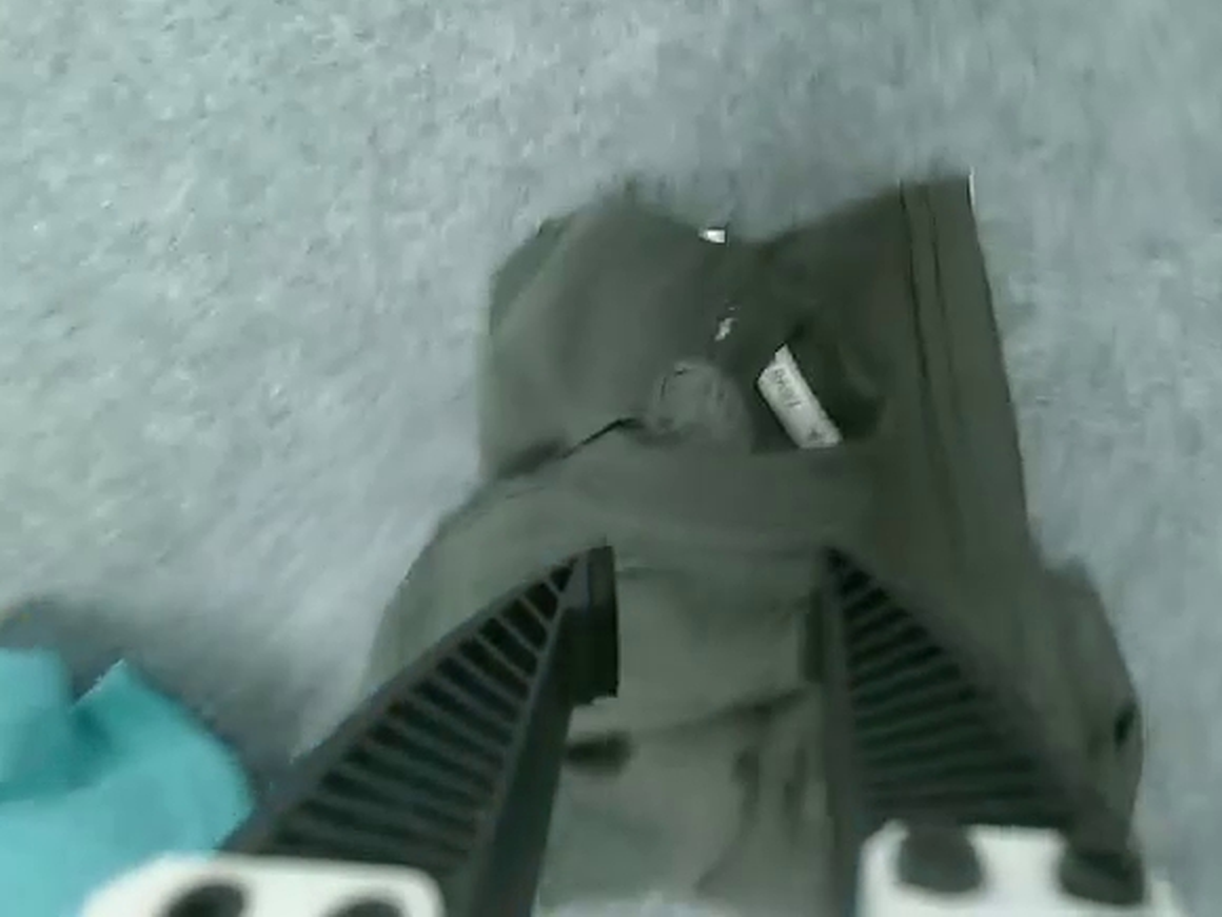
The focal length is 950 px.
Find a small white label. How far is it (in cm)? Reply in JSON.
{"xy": [784, 388], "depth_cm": 23.7}
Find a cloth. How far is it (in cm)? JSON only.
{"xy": [114, 781], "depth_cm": 23.9}
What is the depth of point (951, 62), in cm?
27.3
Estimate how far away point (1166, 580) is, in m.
0.250
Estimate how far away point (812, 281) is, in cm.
25.5
